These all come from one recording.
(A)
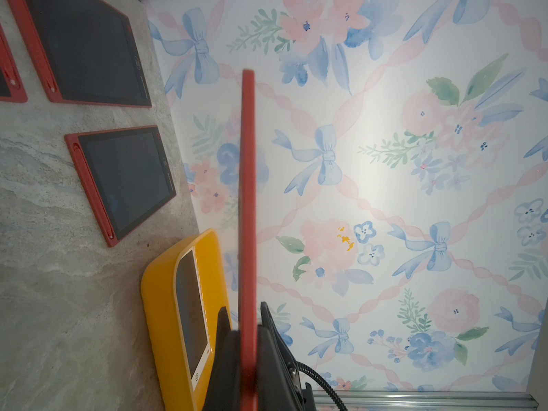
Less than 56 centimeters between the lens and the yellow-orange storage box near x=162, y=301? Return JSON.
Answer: {"estimate": true}
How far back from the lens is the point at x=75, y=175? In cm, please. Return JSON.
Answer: {"estimate_cm": 25.7}
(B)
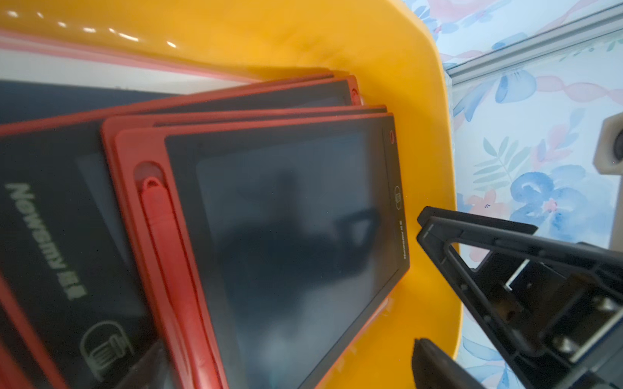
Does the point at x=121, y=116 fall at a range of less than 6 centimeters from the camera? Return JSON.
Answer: {"estimate": false}
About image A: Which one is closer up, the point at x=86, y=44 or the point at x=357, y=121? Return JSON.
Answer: {"estimate": "point at x=86, y=44"}
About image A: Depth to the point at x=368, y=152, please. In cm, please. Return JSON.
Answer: {"estimate_cm": 58.9}
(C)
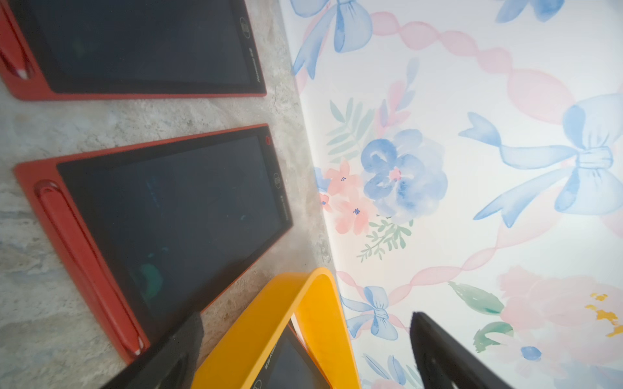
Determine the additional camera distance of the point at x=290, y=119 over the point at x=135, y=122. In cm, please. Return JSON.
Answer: {"estimate_cm": 18.2}
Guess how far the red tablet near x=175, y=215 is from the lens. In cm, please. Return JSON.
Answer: {"estimate_cm": 18.2}
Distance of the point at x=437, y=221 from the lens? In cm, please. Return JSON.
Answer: {"estimate_cm": 37.3}
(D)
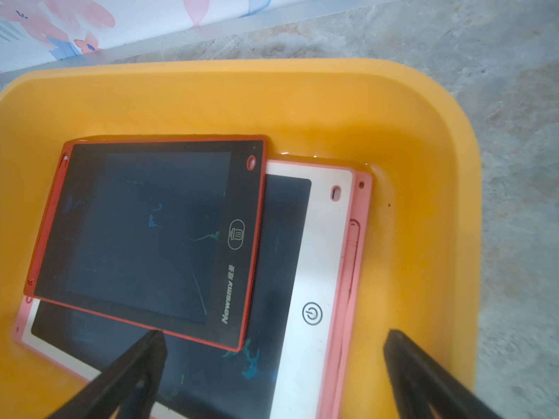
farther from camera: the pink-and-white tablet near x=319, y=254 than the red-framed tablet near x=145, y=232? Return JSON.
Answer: {"estimate": false}
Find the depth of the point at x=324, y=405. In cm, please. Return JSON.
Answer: {"estimate_cm": 13.3}
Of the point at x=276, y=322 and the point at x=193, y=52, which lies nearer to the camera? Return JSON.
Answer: {"estimate": "point at x=276, y=322"}
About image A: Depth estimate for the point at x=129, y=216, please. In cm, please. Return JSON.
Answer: {"estimate_cm": 34.4}
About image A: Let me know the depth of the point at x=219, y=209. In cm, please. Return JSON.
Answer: {"estimate_cm": 63.8}
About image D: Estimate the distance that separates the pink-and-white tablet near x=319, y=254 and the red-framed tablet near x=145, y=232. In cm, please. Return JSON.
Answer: {"estimate_cm": 13.5}
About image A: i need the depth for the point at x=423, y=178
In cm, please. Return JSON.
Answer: {"estimate_cm": 61.0}
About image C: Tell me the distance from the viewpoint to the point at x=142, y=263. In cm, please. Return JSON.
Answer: {"estimate_cm": 16.0}
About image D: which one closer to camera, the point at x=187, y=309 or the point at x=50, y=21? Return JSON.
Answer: {"estimate": "point at x=187, y=309"}
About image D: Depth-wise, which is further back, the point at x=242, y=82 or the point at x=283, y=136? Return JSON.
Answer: {"estimate": "point at x=283, y=136"}
